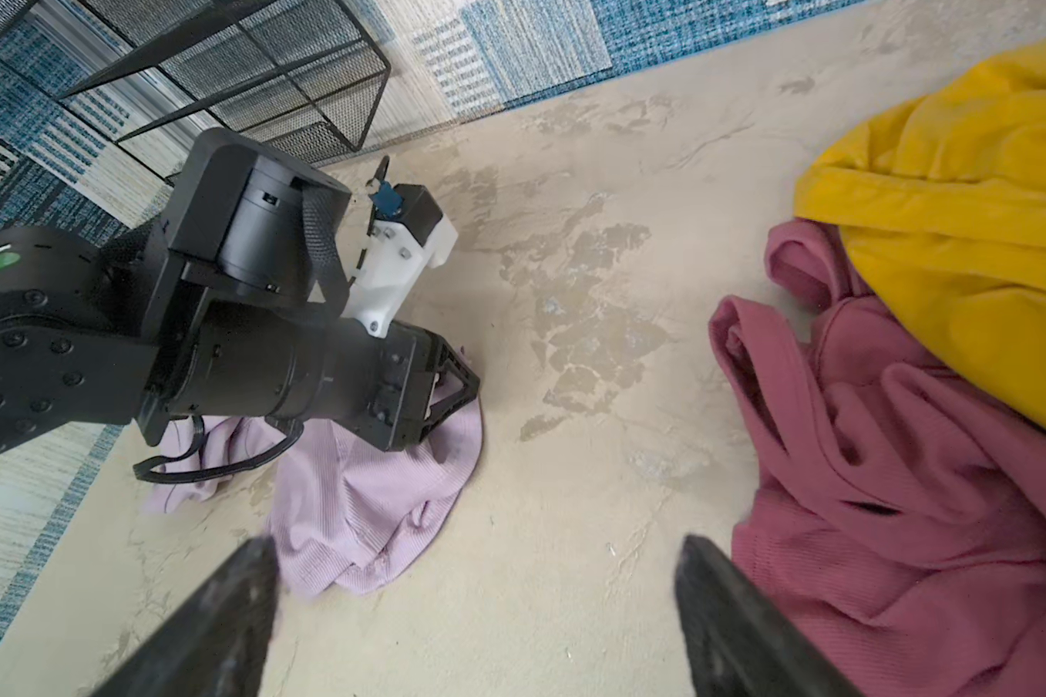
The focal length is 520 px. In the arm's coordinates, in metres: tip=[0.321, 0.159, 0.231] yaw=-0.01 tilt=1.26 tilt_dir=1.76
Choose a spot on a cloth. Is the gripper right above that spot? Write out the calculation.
Cloth: at (995, 593)
Where the gripper would land: (718, 696)
Offset right in the picture ≈ 0.106 m
Offset up in the picture ≈ 0.018 m
Picture right, in the arm's axes = (cos(yaw), sin(yaw)) = (cos(-0.01), sin(-0.01)) = (1.000, -0.010)
Picture up, in the arm's axes = (-sin(yaw), cos(yaw)) = (0.010, 1.000)
Move = offset right × picture right + offset up × picture up = 0.106 × (1.000, -0.010) + 0.018 × (0.010, 1.000) = (0.106, 0.017) m
New position = tip + move = (0.321, 0.159) + (0.106, 0.017) = (0.427, 0.176) m
Length of the move = √(0.106² + 0.017²) = 0.107 m
Lined up (within 0.02 m)? 0.107 ≥ 0.02, so no
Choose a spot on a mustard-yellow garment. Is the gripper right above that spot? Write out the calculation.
Mustard-yellow garment: at (1026, 200)
Where the gripper would land: (718, 696)
Offset right in the picture ≈ 0.167 m
Offset up in the picture ≈ 0.123 m
Picture right, in the arm's axes = (cos(yaw), sin(yaw)) = (cos(-0.01), sin(-0.01)) = (1.000, -0.010)
Picture up, in the arm's axes = (-sin(yaw), cos(yaw)) = (0.010, 1.000)
Move = offset right × picture right + offset up × picture up = 0.167 × (1.000, -0.010) + 0.123 × (0.010, 1.000) = (0.168, 0.121) m
New position = tip + move = (0.321, 0.159) + (0.168, 0.121) = (0.489, 0.280) m
Length of the move = √(0.168² + 0.121²) = 0.207 m
Lined up (within 0.02 m)? 0.207 ≥ 0.02, so no
